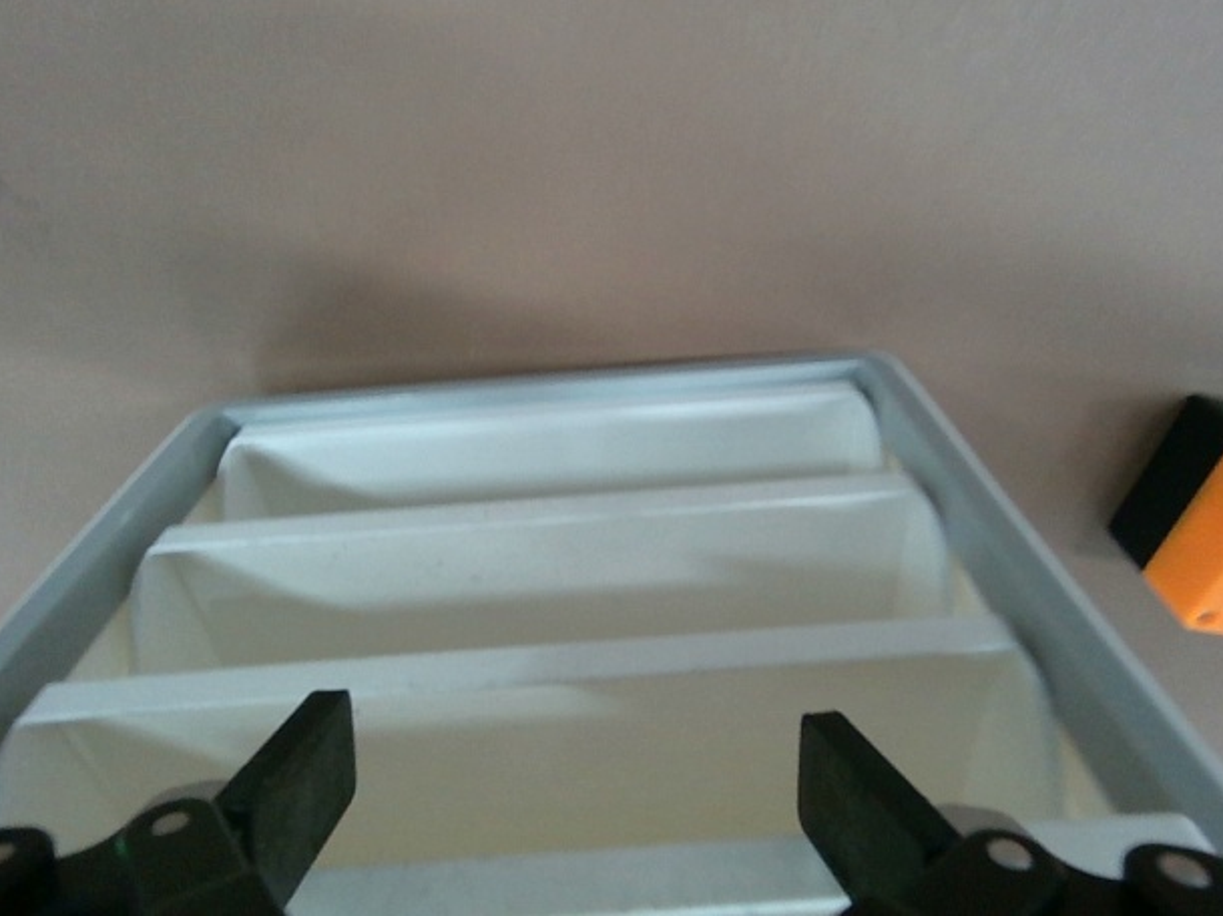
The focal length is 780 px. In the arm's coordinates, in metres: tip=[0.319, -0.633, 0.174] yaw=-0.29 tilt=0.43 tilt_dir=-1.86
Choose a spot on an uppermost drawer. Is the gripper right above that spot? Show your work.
Uppermost drawer: at (587, 880)
Where the gripper would land: (601, 388)
Offset right in the image ≈ 0.001 m
Offset up in the image ≈ -0.008 m
Image right, in the arm's axes = (cos(yaw), sin(yaw)) = (cos(-0.29), sin(-0.29)) = (0.958, -0.286)
Image up, in the arm's axes = (-sin(yaw), cos(yaw)) = (0.286, 0.958)
Move = offset right × image right + offset up × image up = 0.001 × (0.958, -0.286) + (-0.008) × (0.286, 0.958) = (-0.001, -0.008) m
Target = tip + move = (0.319, -0.633) + (-0.001, -0.008) = (0.318, -0.641) m
Distance to move = √((-0.001)² + (-0.008)²) = 0.008 m
Lined up (within 0.02 m)? 0.008 < 0.02, so yes
